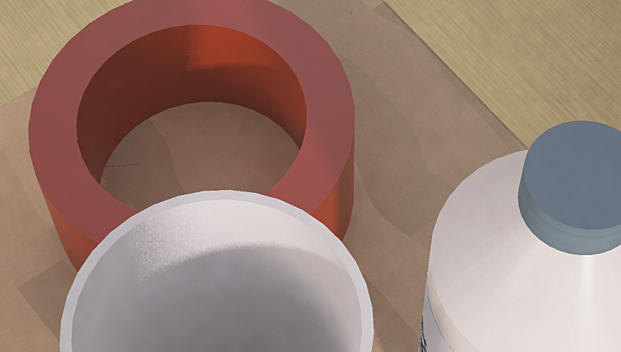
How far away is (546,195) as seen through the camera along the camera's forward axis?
0.326 m

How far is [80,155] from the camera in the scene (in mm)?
451

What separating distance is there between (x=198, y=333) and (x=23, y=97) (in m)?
0.140

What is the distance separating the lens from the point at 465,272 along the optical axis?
35.6cm

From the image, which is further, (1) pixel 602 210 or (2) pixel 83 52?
(2) pixel 83 52

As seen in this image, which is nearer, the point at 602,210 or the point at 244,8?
the point at 602,210

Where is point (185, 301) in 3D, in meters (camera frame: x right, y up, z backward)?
(-0.037, -0.037, -0.414)

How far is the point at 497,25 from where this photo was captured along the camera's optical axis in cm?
130.5

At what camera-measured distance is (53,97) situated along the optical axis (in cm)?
46.2

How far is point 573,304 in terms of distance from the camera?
341 mm

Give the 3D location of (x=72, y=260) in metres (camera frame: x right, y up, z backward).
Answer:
(-0.082, -0.029, -0.478)

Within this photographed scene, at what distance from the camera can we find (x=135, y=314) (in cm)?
40.1

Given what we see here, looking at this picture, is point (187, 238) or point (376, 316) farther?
point (376, 316)

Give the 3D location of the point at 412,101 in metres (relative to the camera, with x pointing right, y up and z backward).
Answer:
(0.038, 0.028, -0.516)

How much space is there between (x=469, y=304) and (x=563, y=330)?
25 millimetres

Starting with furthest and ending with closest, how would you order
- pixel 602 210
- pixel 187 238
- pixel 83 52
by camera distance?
pixel 83 52, pixel 187 238, pixel 602 210

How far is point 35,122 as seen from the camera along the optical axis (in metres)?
0.457

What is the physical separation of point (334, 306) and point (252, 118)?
0.141 metres

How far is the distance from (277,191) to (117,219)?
2.02 inches

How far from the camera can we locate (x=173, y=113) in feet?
1.691

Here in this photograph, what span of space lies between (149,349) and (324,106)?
0.330 ft

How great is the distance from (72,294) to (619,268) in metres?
0.141

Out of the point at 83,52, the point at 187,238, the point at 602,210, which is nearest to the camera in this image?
the point at 602,210
